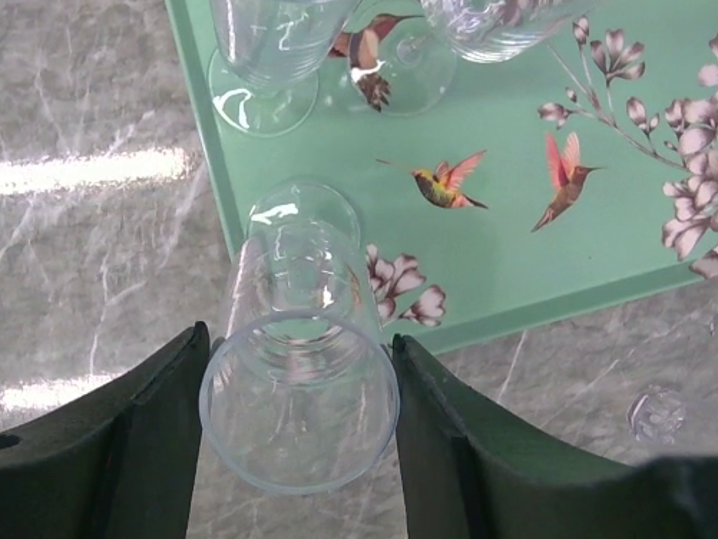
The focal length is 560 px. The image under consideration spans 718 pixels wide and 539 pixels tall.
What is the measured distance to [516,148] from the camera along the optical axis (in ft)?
1.285

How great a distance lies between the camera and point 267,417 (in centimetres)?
13.1

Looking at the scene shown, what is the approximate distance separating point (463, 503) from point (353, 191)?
1.016 ft

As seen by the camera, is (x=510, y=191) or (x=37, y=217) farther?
(x=510, y=191)

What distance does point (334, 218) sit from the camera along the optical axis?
373mm

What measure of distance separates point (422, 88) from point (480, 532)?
34.0cm

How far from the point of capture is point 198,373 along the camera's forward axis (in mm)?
131

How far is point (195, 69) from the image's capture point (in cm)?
34.1

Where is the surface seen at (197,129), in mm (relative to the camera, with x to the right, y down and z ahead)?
(-102, -88, 350)

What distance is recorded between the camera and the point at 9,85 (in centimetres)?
32.2

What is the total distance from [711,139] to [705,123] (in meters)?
0.013

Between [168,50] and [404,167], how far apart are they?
0.545 ft

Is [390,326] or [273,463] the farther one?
[390,326]

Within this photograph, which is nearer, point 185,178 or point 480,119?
point 185,178

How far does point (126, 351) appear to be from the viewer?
361 mm

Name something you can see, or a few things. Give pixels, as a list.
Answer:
- smooth round see-through glass (297, 419)

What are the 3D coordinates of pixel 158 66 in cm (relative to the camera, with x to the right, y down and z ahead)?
(-12.4, -12.5, 33.9)

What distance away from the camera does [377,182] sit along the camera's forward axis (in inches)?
14.76
